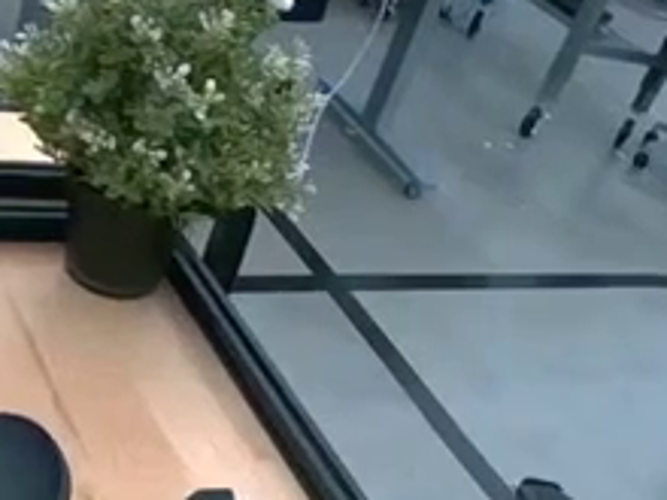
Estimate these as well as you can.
(1) Which sits in front relative to the camera, the spot at pixel 647,243 or the spot at pixel 253,283? Reply in plain English.
Solution: Looking at the spot at pixel 647,243 and the spot at pixel 253,283, the camera sits closer to the spot at pixel 253,283.
(2) From where this photo was taken, how far away is the spot at pixel 407,192? Report lengths in m. Reply in plain English.
Solution: The image puts the spot at pixel 407,192 at a depth of 3.10 m.
(3) Who is nearer to the camera, the spot at pixel 544,343 or the spot at pixel 435,153? Reply in plain English.
Solution: Of the spot at pixel 544,343 and the spot at pixel 435,153, nearest the camera position is the spot at pixel 544,343.
